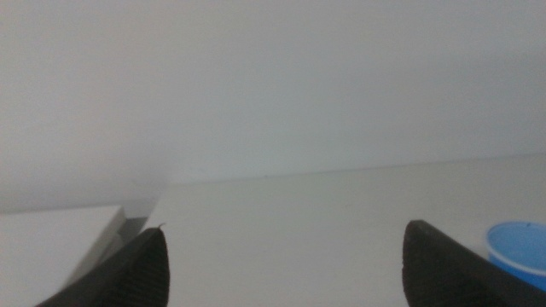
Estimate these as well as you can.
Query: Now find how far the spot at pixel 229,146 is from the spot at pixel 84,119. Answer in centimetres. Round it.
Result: 24 cm.
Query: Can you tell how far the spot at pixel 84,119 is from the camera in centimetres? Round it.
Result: 63 cm.
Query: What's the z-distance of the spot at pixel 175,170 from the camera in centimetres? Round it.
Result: 66 cm.
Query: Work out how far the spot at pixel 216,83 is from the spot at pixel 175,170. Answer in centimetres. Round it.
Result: 17 cm.
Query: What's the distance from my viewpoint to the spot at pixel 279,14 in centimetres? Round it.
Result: 56 cm.
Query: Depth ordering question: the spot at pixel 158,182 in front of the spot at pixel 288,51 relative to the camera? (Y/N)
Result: N.
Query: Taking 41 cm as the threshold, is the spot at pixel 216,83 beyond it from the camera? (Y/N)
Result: Y.
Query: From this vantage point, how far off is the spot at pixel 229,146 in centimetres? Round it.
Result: 64 cm.
